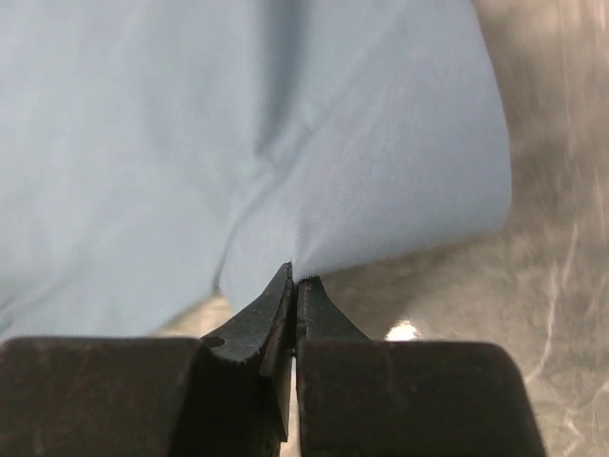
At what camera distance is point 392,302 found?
0.24m

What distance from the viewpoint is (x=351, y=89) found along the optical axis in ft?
0.78

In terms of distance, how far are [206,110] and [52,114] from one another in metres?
0.20

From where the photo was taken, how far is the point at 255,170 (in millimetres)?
270

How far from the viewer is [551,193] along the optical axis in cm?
19.9

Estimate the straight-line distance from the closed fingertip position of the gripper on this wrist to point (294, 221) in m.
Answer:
0.10

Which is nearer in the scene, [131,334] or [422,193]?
[422,193]

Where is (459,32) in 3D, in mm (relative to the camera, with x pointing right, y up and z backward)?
(79, 104, -199)

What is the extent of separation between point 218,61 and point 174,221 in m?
0.13

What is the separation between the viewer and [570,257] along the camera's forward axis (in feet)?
0.65

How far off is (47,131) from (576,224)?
454 mm

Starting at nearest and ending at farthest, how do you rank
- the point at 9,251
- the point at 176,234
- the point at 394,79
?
the point at 394,79 → the point at 176,234 → the point at 9,251

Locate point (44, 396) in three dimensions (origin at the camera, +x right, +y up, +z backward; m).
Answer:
(-0.022, -0.014, -0.031)

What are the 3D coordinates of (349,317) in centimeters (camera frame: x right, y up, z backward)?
(2.5, -6.0, -24.9)

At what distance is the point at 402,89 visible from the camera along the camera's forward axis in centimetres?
21.5

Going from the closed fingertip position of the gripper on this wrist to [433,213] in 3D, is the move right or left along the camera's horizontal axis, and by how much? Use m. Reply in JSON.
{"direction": "right", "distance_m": 0.072}

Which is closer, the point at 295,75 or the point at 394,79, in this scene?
the point at 394,79

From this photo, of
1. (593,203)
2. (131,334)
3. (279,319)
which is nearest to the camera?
(279,319)

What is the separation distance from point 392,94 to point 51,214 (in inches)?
14.21

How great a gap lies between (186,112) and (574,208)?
0.894 ft

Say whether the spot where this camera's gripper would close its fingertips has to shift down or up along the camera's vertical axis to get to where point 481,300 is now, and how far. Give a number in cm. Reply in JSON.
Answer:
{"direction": "down", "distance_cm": 2.4}

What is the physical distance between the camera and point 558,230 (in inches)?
7.81

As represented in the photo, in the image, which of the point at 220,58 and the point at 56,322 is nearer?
the point at 220,58

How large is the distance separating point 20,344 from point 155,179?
306 mm

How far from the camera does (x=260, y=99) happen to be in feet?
0.86

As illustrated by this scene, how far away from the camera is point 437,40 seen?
0.20 meters

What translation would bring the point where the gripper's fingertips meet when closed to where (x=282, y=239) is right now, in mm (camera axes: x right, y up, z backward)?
(-15, 10, -102)
